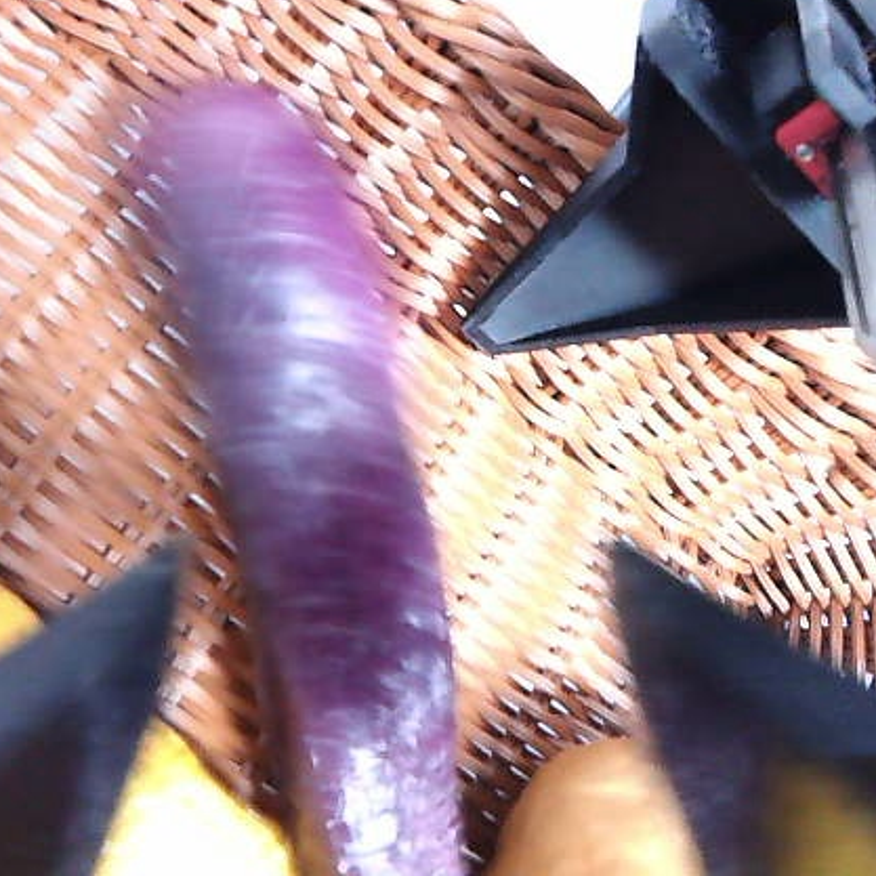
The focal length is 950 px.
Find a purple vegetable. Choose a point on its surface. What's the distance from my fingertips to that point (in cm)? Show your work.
Where the fingertips would meet: pixel (395, 565), depth: about 13.3 cm
Purple vegetable: pixel (276, 261), depth: about 16.5 cm
Forward = object depth - fingertip depth = 16.5 - 13.3 = 3.2 cm
Right of the fingertips: about -2.1 cm
Down from the fingertips: about -4.6 cm
Total distance = sqrt(forward^2 + right^2 + down^2) = sqrt(3.2^2 + (-2.1)^2 + (-4.6)^2) = 6.0 cm
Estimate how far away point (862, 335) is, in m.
0.115
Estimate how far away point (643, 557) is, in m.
0.104
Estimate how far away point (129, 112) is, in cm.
19.1
